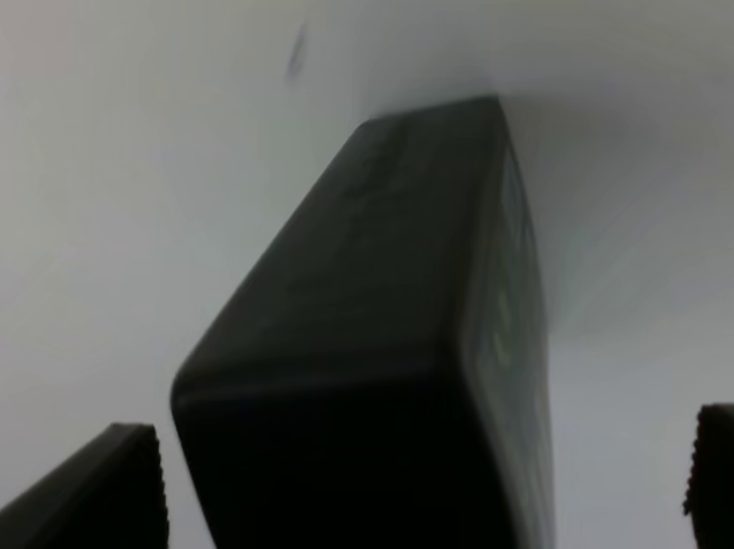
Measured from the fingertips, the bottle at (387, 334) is 0.042m away.
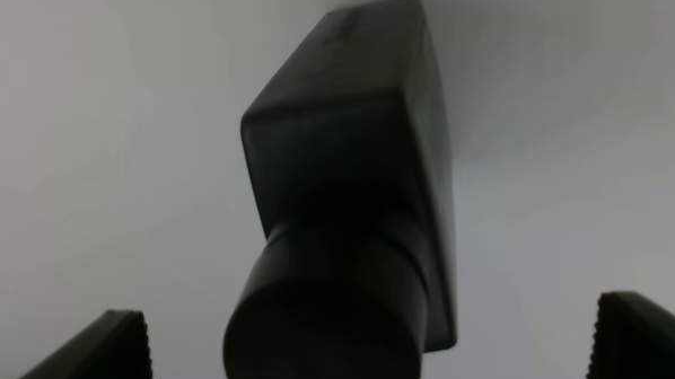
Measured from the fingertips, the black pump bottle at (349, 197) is 0.022m away.
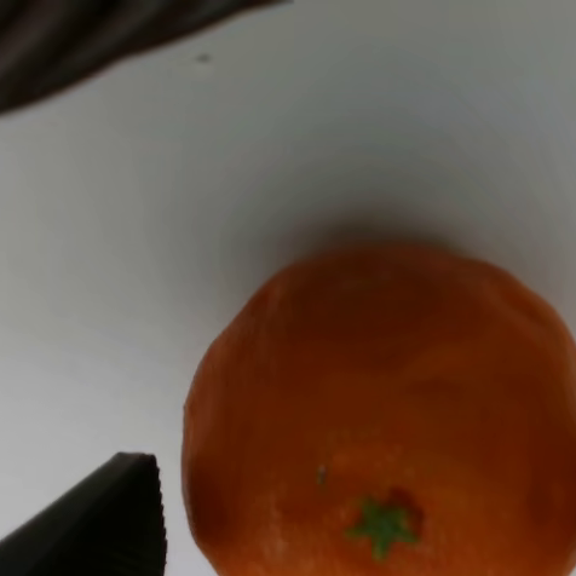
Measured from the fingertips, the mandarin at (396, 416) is 0.022m away.
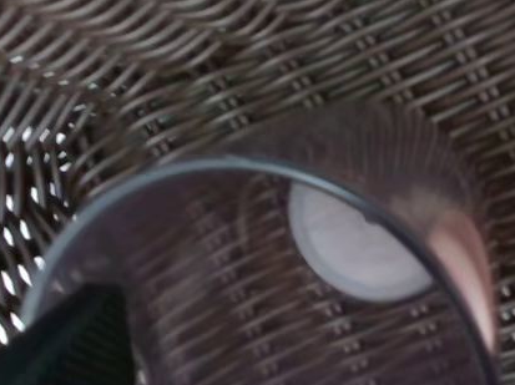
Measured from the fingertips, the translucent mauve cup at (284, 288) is 0.088m away.
